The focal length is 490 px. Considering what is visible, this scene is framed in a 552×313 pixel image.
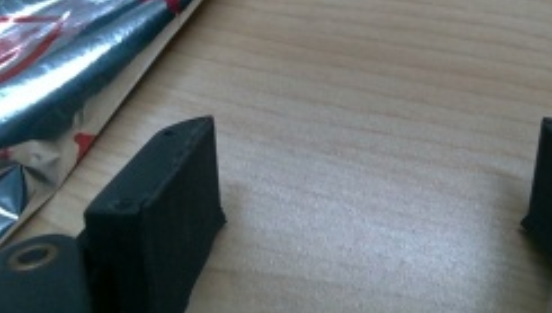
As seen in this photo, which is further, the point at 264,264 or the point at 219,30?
the point at 219,30

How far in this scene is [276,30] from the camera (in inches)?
5.22

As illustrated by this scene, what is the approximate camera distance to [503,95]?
11.6 centimetres

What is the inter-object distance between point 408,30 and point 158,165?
3.22 inches

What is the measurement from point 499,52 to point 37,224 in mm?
118

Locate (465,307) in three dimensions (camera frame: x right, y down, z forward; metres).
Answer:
(0.038, 0.030, 0.096)

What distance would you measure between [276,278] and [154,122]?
0.05 meters

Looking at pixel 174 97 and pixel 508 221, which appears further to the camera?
pixel 174 97

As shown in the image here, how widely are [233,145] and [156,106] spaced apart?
0.02 meters

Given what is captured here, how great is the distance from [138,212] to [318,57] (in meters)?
0.08

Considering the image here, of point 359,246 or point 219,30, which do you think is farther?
point 219,30

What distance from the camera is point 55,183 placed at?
11.6 centimetres

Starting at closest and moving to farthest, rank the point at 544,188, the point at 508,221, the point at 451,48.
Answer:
the point at 544,188, the point at 508,221, the point at 451,48

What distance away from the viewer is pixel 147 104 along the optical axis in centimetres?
12.6

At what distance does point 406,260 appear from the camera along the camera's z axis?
0.10 m

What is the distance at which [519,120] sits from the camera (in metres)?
0.11

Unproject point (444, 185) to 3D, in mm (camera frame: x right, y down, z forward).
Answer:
(38, 7, 108)

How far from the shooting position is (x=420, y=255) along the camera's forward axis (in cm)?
10.2

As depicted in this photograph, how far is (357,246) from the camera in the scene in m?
0.10

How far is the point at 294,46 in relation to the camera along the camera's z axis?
0.13 m

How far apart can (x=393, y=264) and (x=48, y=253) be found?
0.211 feet

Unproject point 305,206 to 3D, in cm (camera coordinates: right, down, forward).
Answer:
(0.7, 1.1, 11.0)

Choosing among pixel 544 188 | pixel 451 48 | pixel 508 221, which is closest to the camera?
pixel 544 188
